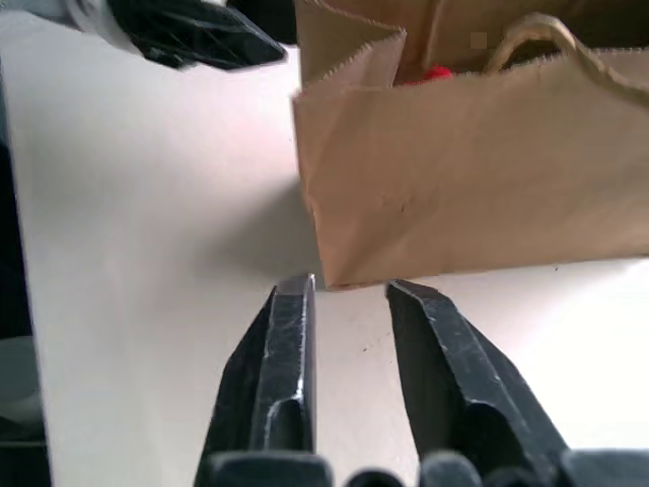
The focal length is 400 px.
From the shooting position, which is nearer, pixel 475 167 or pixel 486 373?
pixel 486 373

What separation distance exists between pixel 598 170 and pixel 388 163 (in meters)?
0.100

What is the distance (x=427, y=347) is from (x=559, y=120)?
135mm

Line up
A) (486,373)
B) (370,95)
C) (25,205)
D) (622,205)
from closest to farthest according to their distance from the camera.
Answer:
(486,373) < (370,95) < (622,205) < (25,205)

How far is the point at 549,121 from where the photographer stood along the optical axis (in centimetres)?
15.9

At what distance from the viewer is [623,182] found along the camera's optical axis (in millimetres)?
189

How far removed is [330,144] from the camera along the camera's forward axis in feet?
0.524

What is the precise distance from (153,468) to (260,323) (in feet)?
0.526

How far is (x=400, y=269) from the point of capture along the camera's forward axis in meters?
0.226

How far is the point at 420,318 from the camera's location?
74 millimetres

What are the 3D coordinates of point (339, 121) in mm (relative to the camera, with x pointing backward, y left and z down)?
(-153, -8, -47)

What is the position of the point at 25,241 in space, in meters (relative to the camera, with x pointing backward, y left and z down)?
(-0.263, 0.195, -0.001)

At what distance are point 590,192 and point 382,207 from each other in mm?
104

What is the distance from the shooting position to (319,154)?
0.163 metres

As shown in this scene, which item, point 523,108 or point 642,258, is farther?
point 642,258

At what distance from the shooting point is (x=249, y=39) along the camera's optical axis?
0.181 meters

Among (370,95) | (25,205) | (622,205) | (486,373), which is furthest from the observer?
(25,205)

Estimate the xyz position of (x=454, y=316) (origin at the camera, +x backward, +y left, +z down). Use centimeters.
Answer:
(-7.2, -2.4, 1.3)

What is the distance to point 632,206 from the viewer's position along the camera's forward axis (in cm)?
20.5

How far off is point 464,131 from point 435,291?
0.103 metres

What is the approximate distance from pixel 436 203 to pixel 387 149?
43 mm

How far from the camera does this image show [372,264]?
0.721 feet
